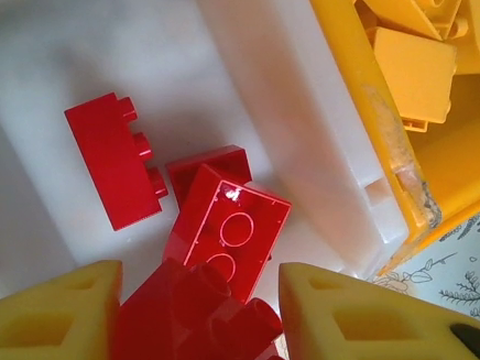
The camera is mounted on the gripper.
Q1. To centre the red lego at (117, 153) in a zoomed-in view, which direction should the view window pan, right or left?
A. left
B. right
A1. A.

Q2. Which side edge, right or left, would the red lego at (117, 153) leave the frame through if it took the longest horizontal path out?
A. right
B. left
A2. A.

